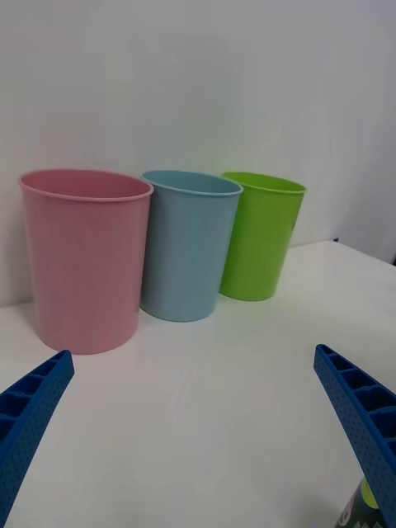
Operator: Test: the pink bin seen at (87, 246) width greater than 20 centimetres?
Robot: no
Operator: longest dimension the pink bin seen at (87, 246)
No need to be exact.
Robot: 26 centimetres
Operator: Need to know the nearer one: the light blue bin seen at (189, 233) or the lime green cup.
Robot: the light blue bin
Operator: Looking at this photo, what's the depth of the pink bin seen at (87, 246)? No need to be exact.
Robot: 38 centimetres
